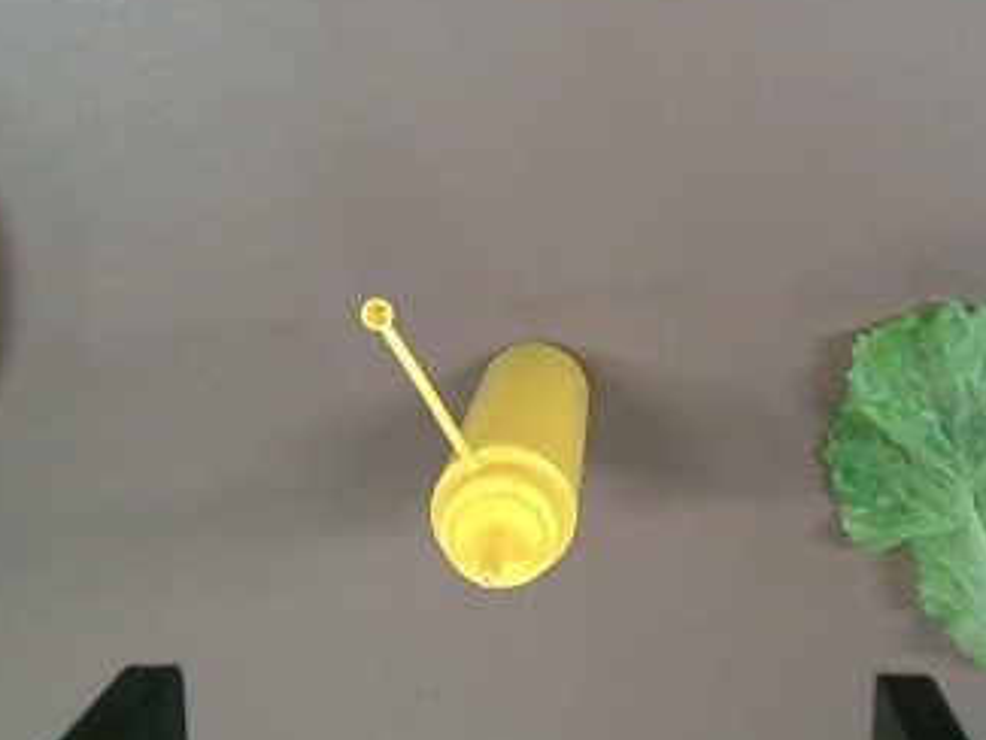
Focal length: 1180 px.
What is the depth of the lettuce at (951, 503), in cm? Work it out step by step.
True span ≈ 14.1 cm
Endpoints: (941, 625), (969, 305)
Span in the image = √((969 - 941)² + (625 - 305)²) = 321 px
Depth = focal length · true span / span in the image = 1180 · 14.1 / 321 = 51.8 cm
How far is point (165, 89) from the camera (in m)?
0.492
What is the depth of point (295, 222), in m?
0.503
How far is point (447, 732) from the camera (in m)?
0.547
